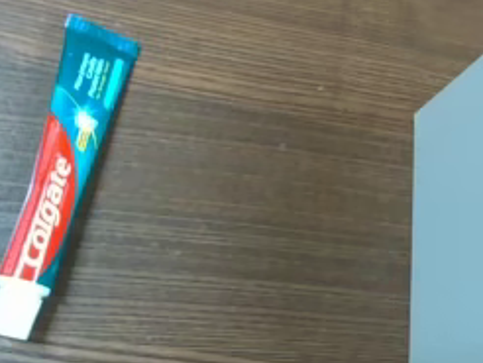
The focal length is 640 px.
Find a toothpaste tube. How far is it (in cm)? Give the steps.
Pixel: (101, 53)
Endpoints: (20, 338), (104, 30)
Size in pixels = √((104 − 20)² + (338 − 30)²) = 319 px
Physical size ≈ 14.2 cm
Depth = focal length × physical size / size in pixels = 640 × 14.2 / 319 = 28.5 cm
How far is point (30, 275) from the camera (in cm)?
25.4
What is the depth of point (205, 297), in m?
0.287
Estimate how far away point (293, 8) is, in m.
0.331
